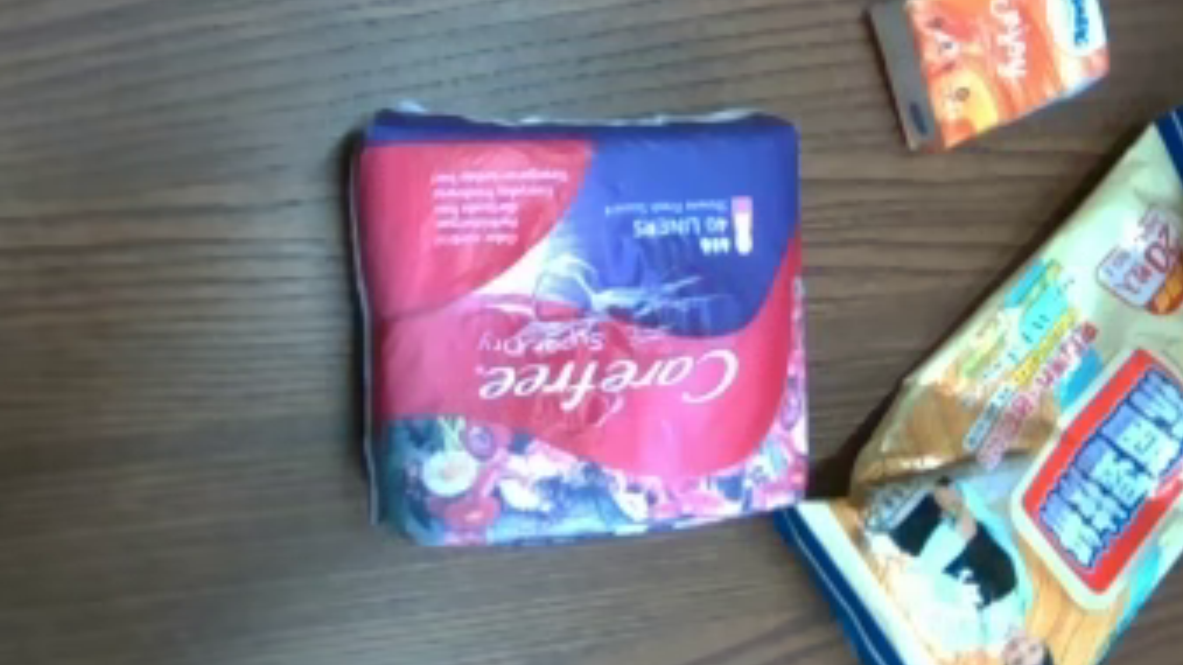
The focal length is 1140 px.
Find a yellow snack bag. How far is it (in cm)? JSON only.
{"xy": [1006, 533], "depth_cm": 37.7}
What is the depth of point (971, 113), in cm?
38.4
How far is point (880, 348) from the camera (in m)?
0.411
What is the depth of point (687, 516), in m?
0.337
